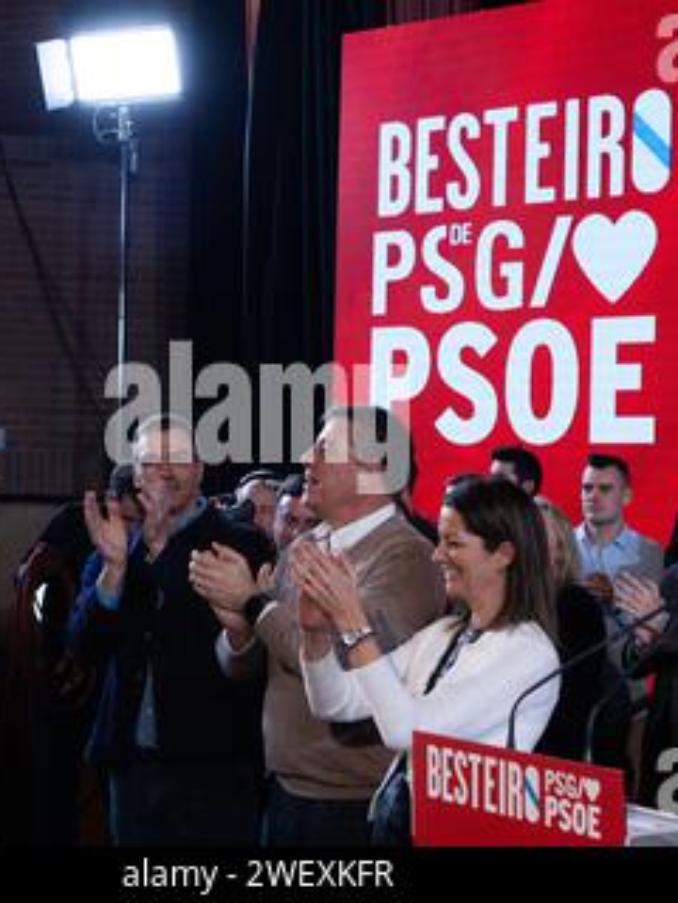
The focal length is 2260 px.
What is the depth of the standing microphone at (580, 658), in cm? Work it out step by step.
Opposite edges: (507, 748), (662, 603)
True span across the view ≈ 36.8 cm
Span in pixels = √((662 − 507)² + (748 − 603)²) = 212 px
Depth = focal length × true span ÷ span in pixels = 2260 × 36.8 ÷ 212 = 392.3 cm
